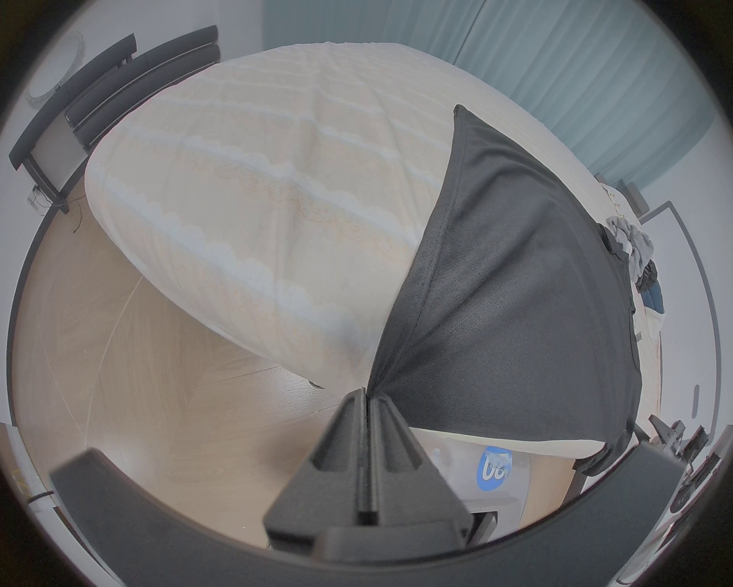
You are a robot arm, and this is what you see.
Given the spot at pixel column 477, row 456 and the spot at pixel column 449, row 148, return the one closer to the camera. -> the spot at pixel column 449, row 148
what is distance of the spot at pixel column 215, row 141 to the camera
Give it in cm. Roughly is fine. -> about 12 centimetres
By what amount is the spot at pixel column 242, row 374 deeper than the spot at pixel column 202, row 244? Give it in cm. Roughly is fine. -> about 34 centimetres
What's the camera depth reading for the spot at pixel column 253, row 213? Give it in cm. Roughly is fine. -> about 11 centimetres
How far off is the spot at pixel column 242, row 374 from the spot at pixel column 477, row 456? Give it in cm. Roughly is fine. -> about 54 centimetres
How far is the spot at pixel column 202, row 244 from the spot at pixel column 449, row 148? Give it in cm. Roughly is fine. -> about 26 centimetres
